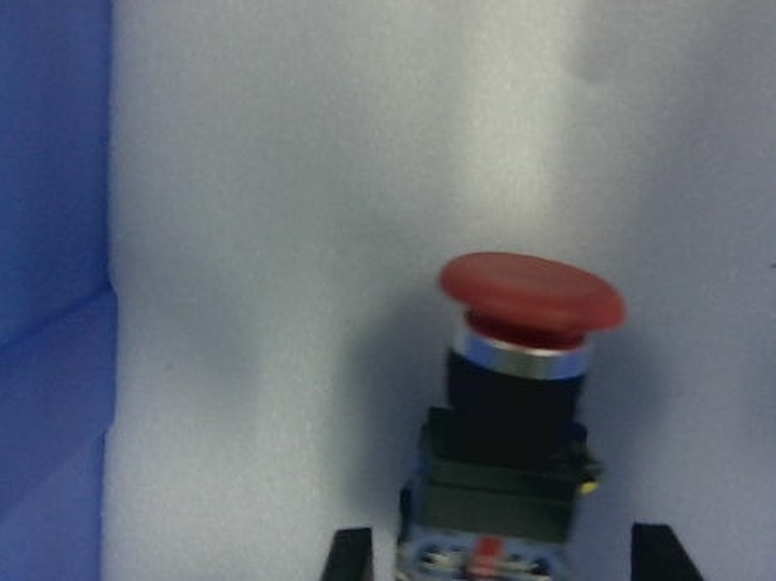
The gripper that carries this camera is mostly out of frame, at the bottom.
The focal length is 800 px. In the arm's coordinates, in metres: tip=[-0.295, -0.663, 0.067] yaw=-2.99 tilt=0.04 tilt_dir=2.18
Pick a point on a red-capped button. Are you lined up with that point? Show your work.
Red-capped button: at (525, 299)
Where the gripper would land: (500, 566)
Gap right in the image ≈ 0.007 m
Gap up in the image ≈ 0.054 m
Image right, in the arm's axes = (cos(yaw), sin(yaw)) = (cos(-2.99), sin(-2.99)) = (-0.989, -0.151)
Image up, in the arm's axes = (-sin(yaw), cos(yaw)) = (0.151, -0.989)
Move = gap right * image right + gap up * image up = 0.007 * (-0.989, -0.151) + 0.054 * (0.151, -0.989) = (0.001, -0.054) m
Goal = tip + move = (-0.295, -0.663) + (0.001, -0.054) = (-0.294, -0.717) m
Distance to move = sqrt(0.001^2 + (-0.054)^2) = 0.054 m
Lined up (within 0.02 m)? 0.054 >= 0.02, so no
